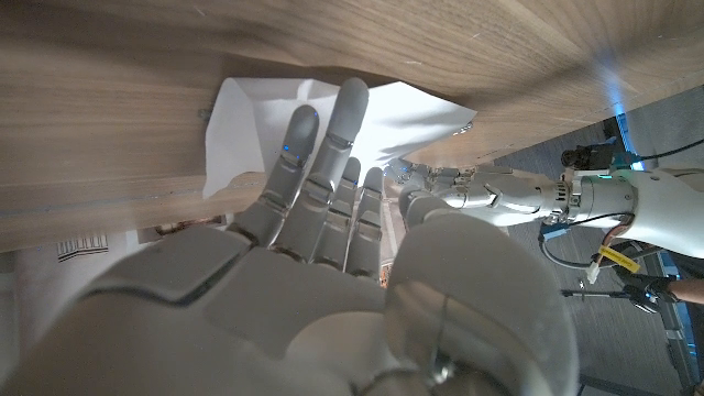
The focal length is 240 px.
- Which one is closer up, the point at (x=248, y=139) or the point at (x=365, y=68)?
- The point at (x=365, y=68)
- How much farther from the viewer is the point at (x=570, y=190) than the point at (x=521, y=14)? A rough figure will do.
- 121 millimeters
- What's the camera's distance to the point at (x=620, y=257)? A rough figure will do.
- 270 millimeters
- Let me know the depth of the point at (x=323, y=96). A rough figure will do.
- 187 millimeters
